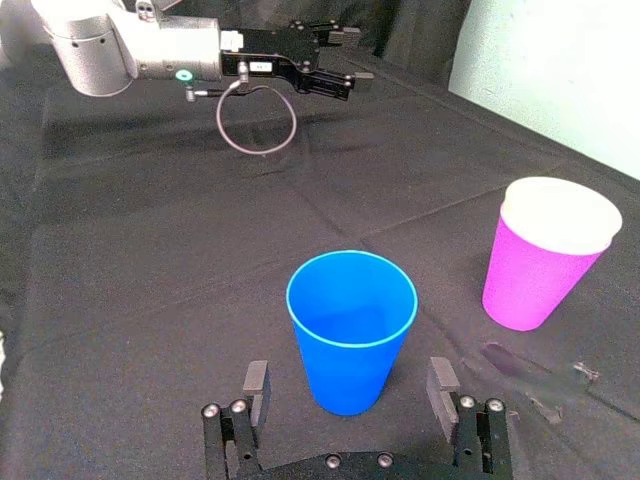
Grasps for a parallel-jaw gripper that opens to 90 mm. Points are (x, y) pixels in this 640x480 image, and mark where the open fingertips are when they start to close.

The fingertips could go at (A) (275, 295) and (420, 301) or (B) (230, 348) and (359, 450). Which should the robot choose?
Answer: A

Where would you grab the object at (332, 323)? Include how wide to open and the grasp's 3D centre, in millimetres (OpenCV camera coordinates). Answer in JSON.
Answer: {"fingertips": [[269, 321], [430, 336]], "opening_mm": 86, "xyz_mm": [13, 44, 210]}

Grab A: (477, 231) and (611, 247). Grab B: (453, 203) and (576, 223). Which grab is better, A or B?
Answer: A

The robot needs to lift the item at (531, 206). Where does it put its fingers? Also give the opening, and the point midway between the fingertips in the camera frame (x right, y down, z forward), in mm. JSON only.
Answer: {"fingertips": [[478, 220], [617, 272]], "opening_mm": 85, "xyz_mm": [141, -1, 252]}

